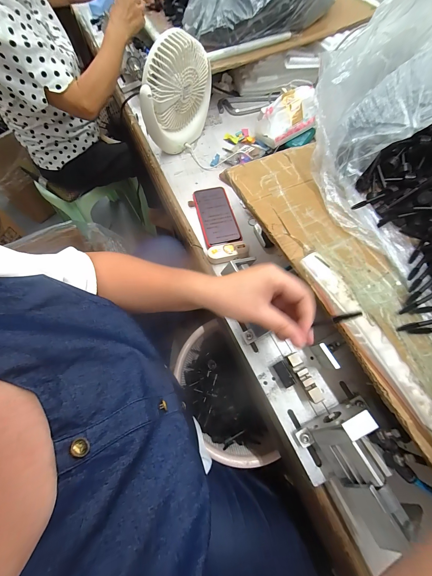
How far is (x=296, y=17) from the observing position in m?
0.541

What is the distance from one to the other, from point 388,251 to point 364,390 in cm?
20.3

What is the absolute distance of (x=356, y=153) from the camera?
34.5cm

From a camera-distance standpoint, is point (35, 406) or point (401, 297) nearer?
point (35, 406)

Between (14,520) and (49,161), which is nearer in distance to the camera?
(14,520)

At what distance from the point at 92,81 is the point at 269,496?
0.998 metres

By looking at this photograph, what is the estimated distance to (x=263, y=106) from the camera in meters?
0.650

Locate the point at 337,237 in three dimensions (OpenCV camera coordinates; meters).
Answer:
(0.182, -0.078, 0.349)

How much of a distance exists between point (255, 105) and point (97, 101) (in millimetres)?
442

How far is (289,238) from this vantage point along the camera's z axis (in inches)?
13.46

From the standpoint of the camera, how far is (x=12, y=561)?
0.143 metres

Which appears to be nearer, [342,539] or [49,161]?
[342,539]

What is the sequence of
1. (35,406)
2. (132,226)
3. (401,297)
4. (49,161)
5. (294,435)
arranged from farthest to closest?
(132,226)
(49,161)
(294,435)
(401,297)
(35,406)

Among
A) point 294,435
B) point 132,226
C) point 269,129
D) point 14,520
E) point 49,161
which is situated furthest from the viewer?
point 132,226

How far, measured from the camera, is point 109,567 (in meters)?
0.156

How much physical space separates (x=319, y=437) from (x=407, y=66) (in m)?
0.528

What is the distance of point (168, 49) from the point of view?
411mm

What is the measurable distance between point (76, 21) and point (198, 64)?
31.38 inches

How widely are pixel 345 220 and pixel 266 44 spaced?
0.576m

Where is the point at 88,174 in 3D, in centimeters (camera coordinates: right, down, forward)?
(-46.4, -41.6, 80.0)

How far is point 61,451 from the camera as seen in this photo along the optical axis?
0.186 metres

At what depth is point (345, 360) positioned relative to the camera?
14.38 inches

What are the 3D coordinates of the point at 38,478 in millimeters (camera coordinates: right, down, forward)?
(-129, 137, 172)
